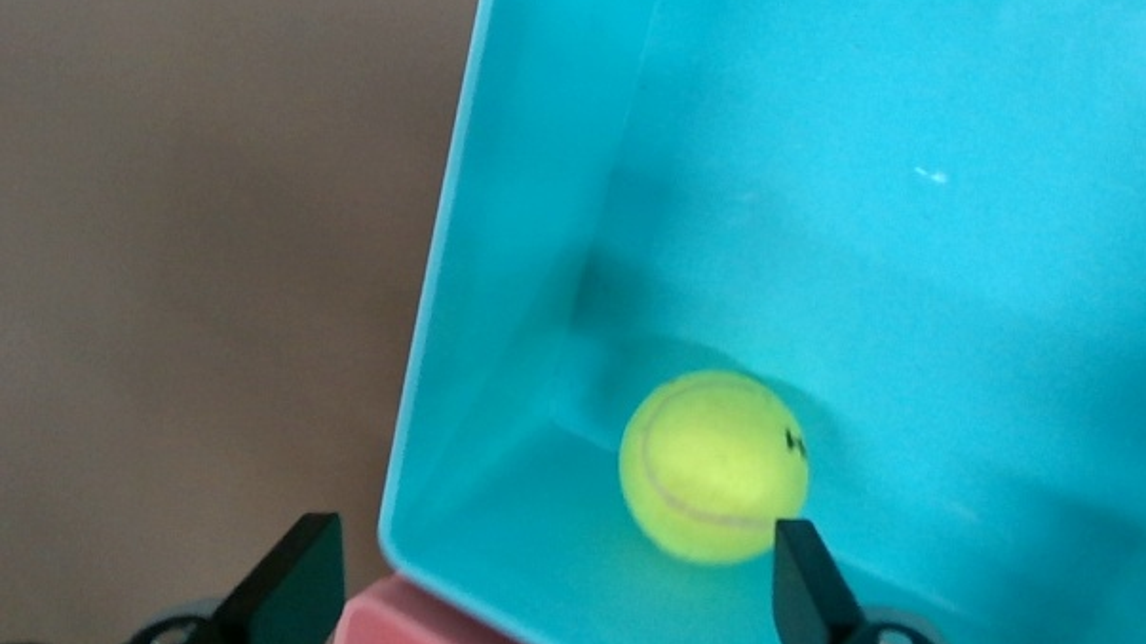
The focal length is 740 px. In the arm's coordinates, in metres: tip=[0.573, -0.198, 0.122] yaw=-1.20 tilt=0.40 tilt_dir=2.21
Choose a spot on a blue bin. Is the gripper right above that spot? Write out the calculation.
Blue bin: at (839, 101)
Going straight down, the gripper lands at: (676, 394)
Offset right in the picture ≈ 0.044 m
Offset up in the picture ≈ 0.093 m
Picture right, in the arm's axes = (cos(yaw), sin(yaw)) = (cos(-1.20), sin(-1.20)) = (0.362, -0.932)
Picture up, in the arm's axes = (-sin(yaw), cos(yaw)) = (0.932, 0.362)
Move = offset right × picture right + offset up × picture up = 0.044 × (0.362, -0.932) + 0.093 × (0.932, 0.362) = (0.103, -0.007) m
Target = tip + move = (0.573, -0.198) + (0.103, -0.007) = (0.676, -0.205) m
Length of the move = √(0.103² + (-0.007)²) = 0.103 m
Lined up (within 0.02 m)? 0.103 ≥ 0.02, so no
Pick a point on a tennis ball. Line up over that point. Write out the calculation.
Tennis ball: at (715, 468)
Going straight down, the gripper lands at: (676, 394)
Offset right in the picture ≈ 0.018 m
Offset up in the picture ≈ -0.015 m
Picture right, in the arm's axes = (cos(yaw), sin(yaw)) = (cos(-1.20), sin(-1.20)) = (0.362, -0.932)
Picture up, in the arm's axes = (-sin(yaw), cos(yaw)) = (0.932, 0.362)
Move = offset right × picture right + offset up × picture up = 0.018 × (0.362, -0.932) + (-0.015) × (0.932, 0.362) = (-0.007, -0.022) m
Target = tip + move = (0.573, -0.198) + (-0.007, -0.022) = (0.566, -0.220) m
Length of the move = √((-0.007)² + (-0.022)²) = 0.023 m
Lined up already (within 0.02 m)? 0.023 ≥ 0.02, so no
